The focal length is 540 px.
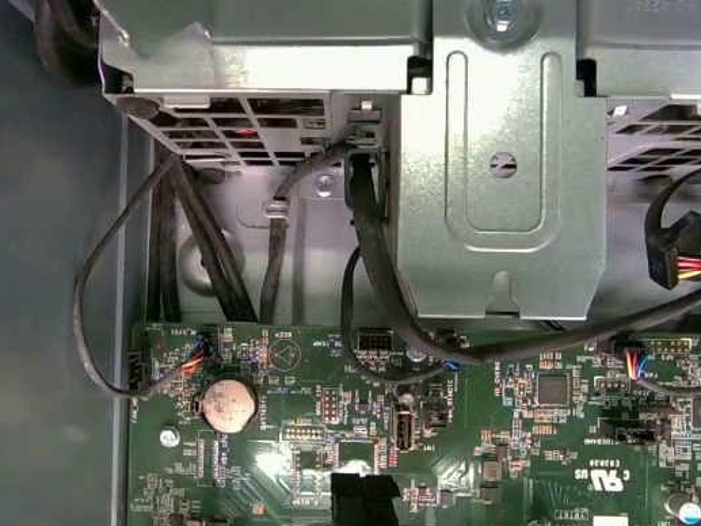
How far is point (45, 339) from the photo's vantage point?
5.91 inches

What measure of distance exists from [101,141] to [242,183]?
2.37 inches

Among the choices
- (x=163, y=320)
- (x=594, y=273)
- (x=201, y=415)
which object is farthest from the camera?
(x=163, y=320)

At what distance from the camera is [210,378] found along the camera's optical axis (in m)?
0.204

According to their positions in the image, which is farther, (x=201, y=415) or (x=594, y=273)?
(x=201, y=415)

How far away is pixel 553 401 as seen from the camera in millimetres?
207

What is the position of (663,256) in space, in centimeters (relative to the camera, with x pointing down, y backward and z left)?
(-0.2, -16.9, -9.6)

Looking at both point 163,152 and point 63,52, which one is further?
point 163,152

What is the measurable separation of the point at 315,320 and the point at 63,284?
9.7cm

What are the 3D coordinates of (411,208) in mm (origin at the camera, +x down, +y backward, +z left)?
(-13, -126, -14)

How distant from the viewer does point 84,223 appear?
0.171m

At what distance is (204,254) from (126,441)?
0.079m

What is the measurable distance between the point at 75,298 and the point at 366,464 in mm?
120

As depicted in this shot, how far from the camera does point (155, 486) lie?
20.2cm

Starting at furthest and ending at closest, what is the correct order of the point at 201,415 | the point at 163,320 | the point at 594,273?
the point at 163,320 → the point at 201,415 → the point at 594,273

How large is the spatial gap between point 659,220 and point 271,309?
0.145 meters

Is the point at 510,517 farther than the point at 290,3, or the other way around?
the point at 510,517

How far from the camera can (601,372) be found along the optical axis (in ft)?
0.683

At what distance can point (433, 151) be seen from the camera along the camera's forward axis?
127mm

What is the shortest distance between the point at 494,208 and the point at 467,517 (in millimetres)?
135

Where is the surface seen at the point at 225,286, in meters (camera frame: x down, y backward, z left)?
(0.010, -0.216, 0.051)

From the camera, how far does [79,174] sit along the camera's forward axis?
0.166 metres

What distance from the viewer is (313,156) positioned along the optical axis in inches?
7.58
